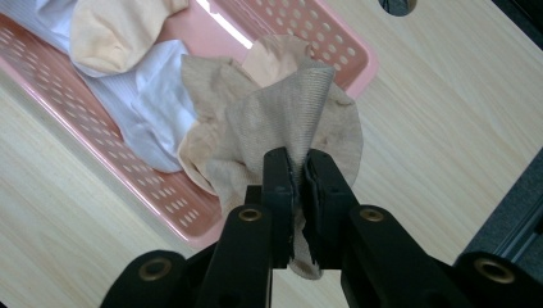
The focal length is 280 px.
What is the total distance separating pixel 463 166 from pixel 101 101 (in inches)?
15.61

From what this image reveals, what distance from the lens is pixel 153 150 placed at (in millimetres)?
273

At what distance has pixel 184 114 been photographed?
0.910 feet

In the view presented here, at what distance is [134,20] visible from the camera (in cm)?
25.1

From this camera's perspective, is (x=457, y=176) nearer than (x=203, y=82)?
No

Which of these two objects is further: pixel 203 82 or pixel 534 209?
pixel 534 209

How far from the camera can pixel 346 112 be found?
15.4 centimetres

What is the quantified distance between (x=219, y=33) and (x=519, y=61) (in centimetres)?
35.9

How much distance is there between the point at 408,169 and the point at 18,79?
14.21 inches

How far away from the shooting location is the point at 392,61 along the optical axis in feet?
1.040

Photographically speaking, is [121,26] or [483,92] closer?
[121,26]

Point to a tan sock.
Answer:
(289, 121)

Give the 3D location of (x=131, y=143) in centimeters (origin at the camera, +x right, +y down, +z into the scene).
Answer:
(-12.9, -1.1, 25.8)

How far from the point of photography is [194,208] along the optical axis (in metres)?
0.265

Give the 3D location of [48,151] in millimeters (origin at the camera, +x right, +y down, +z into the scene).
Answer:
(-219, -3, 271)

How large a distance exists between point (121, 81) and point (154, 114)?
0.064 meters

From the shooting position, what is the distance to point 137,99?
241mm

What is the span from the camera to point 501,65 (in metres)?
0.333
